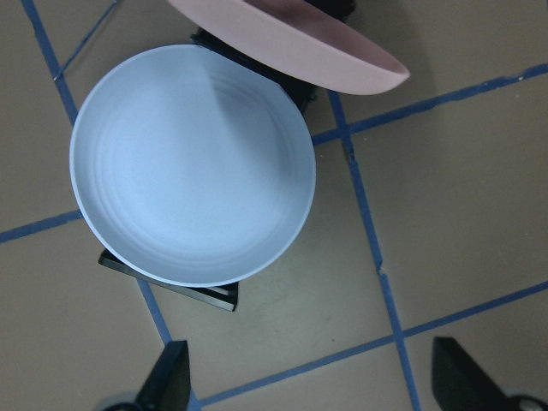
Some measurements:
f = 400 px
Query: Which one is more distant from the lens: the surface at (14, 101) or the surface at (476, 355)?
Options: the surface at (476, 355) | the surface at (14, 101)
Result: the surface at (476, 355)
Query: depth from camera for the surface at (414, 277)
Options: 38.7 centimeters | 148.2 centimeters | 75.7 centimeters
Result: 38.7 centimeters
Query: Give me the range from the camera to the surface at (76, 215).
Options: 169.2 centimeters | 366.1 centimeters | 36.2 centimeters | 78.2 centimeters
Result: 36.2 centimeters
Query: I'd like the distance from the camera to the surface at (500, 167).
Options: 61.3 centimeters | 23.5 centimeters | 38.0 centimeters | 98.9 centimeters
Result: 38.0 centimeters
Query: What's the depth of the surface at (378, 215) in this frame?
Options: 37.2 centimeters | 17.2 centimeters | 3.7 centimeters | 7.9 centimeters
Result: 37.2 centimeters
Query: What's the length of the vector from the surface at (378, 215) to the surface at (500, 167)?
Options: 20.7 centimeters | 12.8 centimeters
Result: 12.8 centimeters
